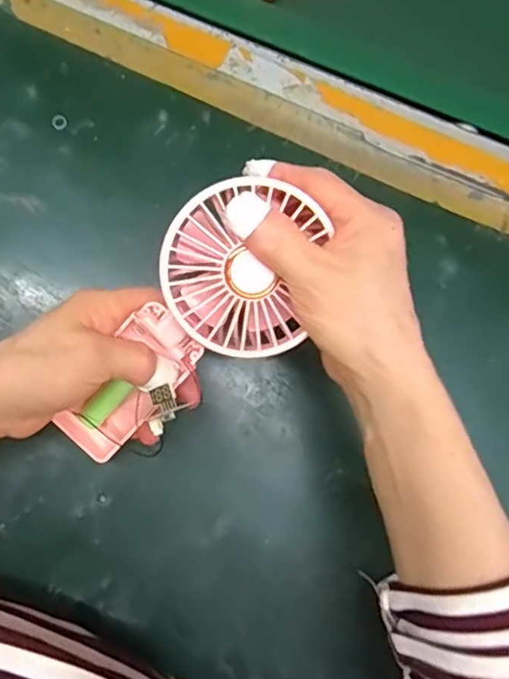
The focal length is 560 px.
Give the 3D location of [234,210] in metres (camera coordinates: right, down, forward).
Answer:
(-0.010, -0.058, 0.249)

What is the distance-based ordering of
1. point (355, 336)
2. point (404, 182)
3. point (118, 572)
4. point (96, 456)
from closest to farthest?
point (355, 336) → point (96, 456) → point (118, 572) → point (404, 182)

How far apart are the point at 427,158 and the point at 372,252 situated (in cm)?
16.9

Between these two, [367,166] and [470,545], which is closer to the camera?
[470,545]

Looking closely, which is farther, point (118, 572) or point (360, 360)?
point (118, 572)

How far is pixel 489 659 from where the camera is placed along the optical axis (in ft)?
0.858

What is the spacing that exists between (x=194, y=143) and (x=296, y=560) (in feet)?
0.898

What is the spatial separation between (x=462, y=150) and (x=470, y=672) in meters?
0.301

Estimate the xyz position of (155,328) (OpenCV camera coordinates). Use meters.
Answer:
(-0.051, -0.006, 0.284)

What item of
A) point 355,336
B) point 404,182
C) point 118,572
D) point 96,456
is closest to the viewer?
point 355,336

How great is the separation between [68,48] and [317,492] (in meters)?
0.339

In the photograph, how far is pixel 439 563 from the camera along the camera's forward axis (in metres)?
0.266

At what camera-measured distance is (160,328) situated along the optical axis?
0.284m

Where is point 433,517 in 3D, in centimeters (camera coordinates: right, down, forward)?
(7.5, 7.5, 26.0)

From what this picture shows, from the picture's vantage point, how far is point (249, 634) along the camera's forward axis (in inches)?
14.03

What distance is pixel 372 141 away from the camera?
0.381 meters

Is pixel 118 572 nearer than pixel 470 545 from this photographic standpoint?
No

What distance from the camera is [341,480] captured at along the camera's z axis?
36.7 cm

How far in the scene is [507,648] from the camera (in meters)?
0.260

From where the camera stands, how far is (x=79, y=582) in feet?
1.123

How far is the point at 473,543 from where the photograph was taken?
0.257m

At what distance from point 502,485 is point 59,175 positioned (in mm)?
345

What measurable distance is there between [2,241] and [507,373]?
0.342 meters
